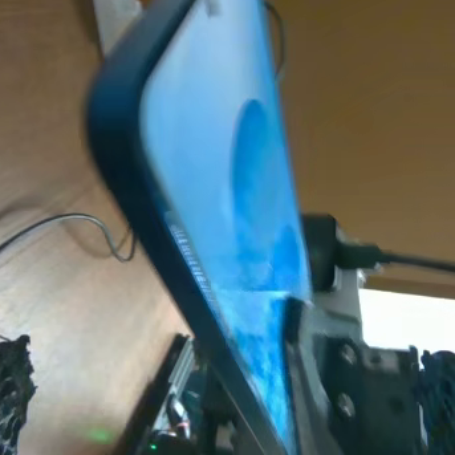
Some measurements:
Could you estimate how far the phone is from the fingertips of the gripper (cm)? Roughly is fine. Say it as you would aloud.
Six centimetres
